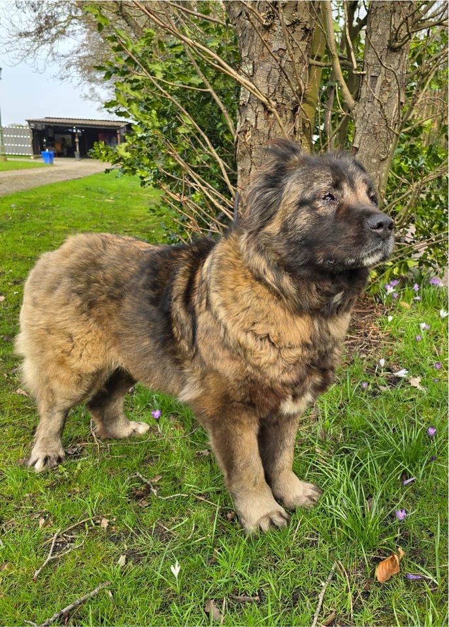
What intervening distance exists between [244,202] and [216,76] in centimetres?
262

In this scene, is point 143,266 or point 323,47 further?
point 323,47

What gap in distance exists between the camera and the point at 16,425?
3438mm

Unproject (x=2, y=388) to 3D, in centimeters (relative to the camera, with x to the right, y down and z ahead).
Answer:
(-192, 65, 386)

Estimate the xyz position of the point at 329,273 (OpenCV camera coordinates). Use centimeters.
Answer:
(52, -20, 224)

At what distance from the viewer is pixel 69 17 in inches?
441

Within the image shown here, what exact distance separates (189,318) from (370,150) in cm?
244

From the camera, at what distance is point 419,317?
170 inches

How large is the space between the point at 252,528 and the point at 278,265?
1454 millimetres

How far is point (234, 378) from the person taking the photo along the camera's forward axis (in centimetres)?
230

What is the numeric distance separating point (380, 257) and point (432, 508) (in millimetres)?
1462

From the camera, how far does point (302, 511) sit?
8.39 ft

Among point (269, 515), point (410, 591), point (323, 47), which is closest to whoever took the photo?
point (410, 591)

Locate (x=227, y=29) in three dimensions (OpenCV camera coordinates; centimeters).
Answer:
(3, -285, 448)

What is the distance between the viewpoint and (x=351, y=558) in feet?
7.44

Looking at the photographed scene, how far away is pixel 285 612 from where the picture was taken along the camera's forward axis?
209cm

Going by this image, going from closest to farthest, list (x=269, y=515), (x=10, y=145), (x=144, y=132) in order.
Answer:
1. (x=269, y=515)
2. (x=144, y=132)
3. (x=10, y=145)

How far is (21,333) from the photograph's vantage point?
9.93ft

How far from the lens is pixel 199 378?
8.20 feet

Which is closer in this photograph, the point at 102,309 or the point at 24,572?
the point at 24,572

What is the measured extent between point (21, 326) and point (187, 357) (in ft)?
4.09

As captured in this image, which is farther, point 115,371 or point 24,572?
point 115,371

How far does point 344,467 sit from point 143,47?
4097mm
